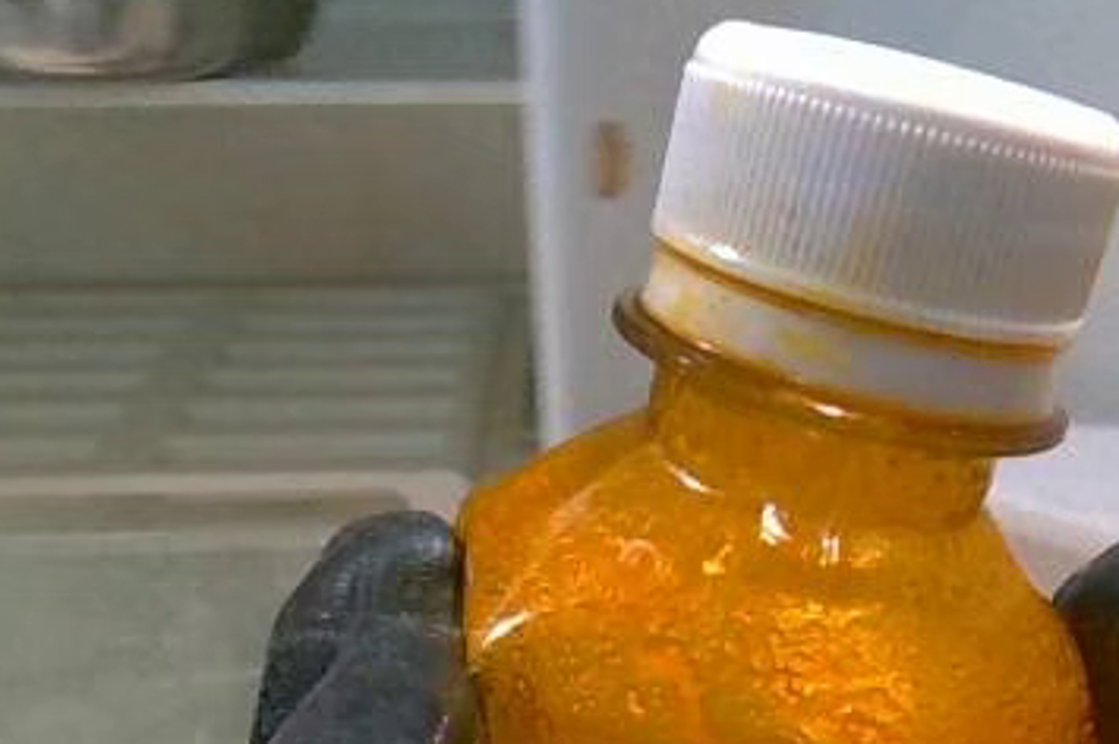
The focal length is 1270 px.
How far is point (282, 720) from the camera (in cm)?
7.7
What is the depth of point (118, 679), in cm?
56.7
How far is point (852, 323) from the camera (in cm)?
7.3
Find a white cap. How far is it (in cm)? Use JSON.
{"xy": [912, 193], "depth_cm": 7.0}
